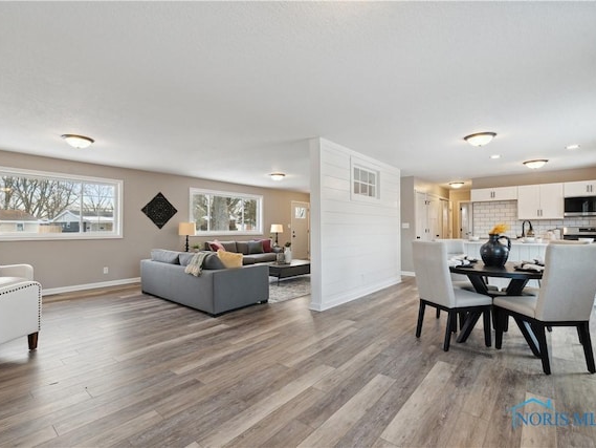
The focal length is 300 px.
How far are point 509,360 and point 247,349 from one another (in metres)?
2.36

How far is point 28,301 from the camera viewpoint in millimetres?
2726

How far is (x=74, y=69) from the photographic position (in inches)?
92.9

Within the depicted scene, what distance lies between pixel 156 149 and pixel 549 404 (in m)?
5.37

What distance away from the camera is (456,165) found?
6151 mm

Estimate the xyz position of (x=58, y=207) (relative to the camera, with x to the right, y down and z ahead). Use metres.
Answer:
(-4.42, -0.31, 5.39)

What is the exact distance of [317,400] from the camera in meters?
2.05

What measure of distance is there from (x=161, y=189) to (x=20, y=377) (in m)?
5.06

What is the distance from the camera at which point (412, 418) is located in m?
1.88

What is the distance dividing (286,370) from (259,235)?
690 centimetres

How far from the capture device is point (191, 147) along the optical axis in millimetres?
4711

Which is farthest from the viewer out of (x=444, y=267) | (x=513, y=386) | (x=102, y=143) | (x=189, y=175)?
(x=189, y=175)

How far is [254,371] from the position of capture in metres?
2.45

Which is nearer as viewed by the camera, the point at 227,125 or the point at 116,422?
the point at 116,422

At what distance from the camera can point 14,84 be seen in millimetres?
2574

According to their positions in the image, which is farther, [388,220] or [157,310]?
[388,220]

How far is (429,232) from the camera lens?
329 inches

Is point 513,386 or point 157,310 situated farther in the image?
point 157,310

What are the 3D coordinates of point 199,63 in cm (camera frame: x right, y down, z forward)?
(-76, -124, 230)

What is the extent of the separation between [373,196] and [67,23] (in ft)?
16.2

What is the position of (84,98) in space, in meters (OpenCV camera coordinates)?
(-2.09, -1.23, 2.88)

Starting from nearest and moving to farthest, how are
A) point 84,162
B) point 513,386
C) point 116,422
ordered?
point 116,422, point 513,386, point 84,162

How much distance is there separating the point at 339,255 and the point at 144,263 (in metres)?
3.47
